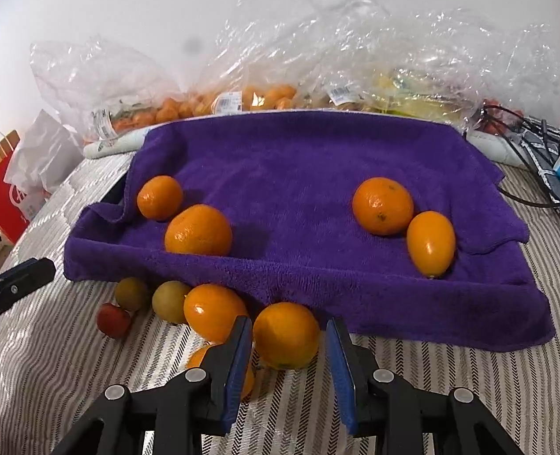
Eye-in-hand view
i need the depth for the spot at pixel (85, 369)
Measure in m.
0.136
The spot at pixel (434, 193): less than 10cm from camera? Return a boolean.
False
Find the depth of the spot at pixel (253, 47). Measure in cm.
33.0
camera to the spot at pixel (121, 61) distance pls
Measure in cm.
28.7
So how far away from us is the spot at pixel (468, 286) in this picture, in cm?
10.7
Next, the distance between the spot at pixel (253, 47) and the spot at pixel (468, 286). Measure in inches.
15.3
